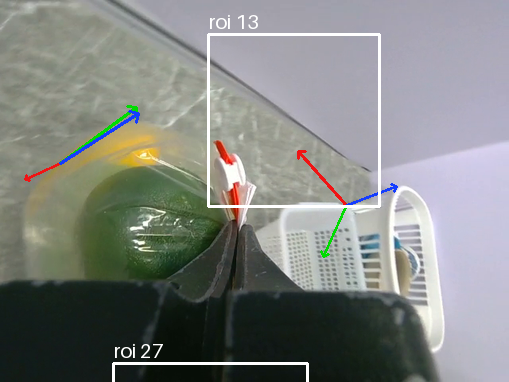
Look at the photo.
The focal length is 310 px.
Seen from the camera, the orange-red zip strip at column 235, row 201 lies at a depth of 14.6 cm.
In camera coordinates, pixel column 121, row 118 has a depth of 44.4 cm.
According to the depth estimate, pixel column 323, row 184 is 82.3 cm from the camera.
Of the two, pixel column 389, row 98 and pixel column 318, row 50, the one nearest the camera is pixel column 318, row 50.
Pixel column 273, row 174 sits 67.5 cm from the camera.
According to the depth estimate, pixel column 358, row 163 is 101.2 cm from the camera.
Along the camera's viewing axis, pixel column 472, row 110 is 70.4 cm out.
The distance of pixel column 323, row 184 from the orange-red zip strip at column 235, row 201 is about 70.5 cm.
